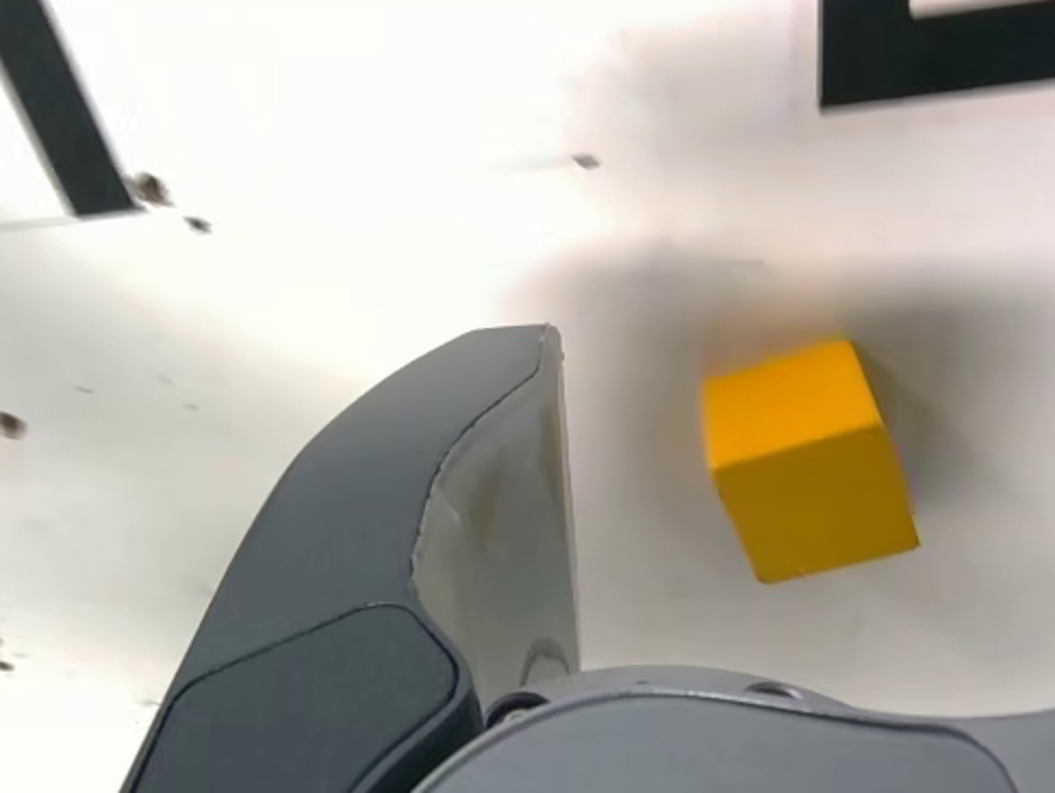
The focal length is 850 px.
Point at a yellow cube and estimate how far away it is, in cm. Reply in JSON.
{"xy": [799, 452], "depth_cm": 19.1}
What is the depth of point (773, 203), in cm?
19.9
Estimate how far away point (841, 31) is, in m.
0.177
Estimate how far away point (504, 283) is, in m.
0.218
